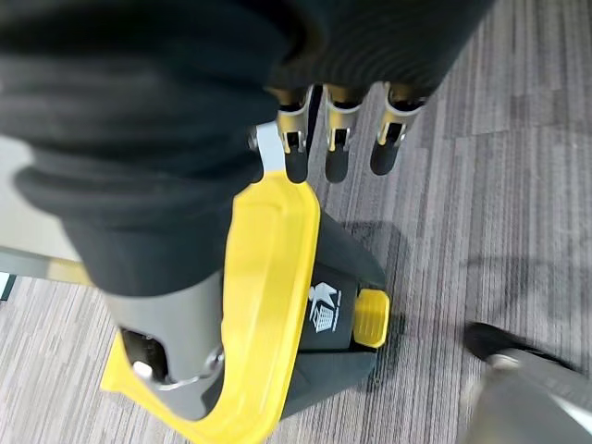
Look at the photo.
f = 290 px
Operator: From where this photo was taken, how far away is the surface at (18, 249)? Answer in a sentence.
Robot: The photo places the surface at (18, 249) at a depth of 35.5 centimetres.
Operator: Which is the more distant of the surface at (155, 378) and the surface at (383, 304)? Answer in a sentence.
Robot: Of the surface at (155, 378) and the surface at (383, 304), the more distant from the viewpoint is the surface at (383, 304).
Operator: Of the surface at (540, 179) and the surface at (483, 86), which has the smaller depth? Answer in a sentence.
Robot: Of the surface at (540, 179) and the surface at (483, 86), the shallower in depth is the surface at (540, 179).
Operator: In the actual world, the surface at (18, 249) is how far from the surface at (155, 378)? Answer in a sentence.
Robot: The distance of the surface at (18, 249) from the surface at (155, 378) is about 39.4 centimetres.
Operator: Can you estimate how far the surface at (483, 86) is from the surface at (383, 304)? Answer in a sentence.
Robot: From the surface at (383, 304) to the surface at (483, 86) it is 53.2 centimetres.
